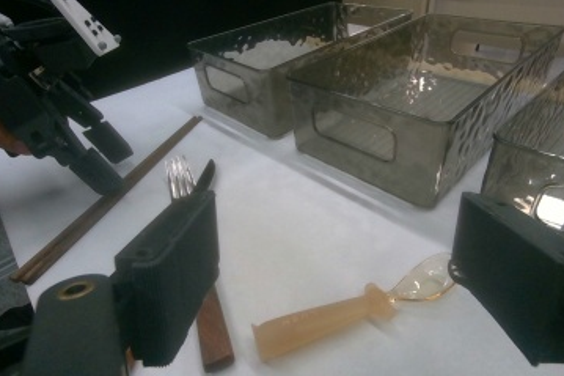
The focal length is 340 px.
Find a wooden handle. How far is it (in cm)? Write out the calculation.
Position in the image: (217, 356)
Endpoints: (198, 332), (226, 326)
Span in the image = sqrt((226 - 198)**2 + (332 - 326)**2) = 29 px
Actual span ~ 1.5 cm
Depth = focal length * actual span / span in the image = 340 * 1.5 / 29 = 17.6 cm
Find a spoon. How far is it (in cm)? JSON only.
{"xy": [291, 331], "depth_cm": 18.2}
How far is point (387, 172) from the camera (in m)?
0.269
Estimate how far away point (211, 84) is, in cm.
40.4
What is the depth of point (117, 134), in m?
0.337
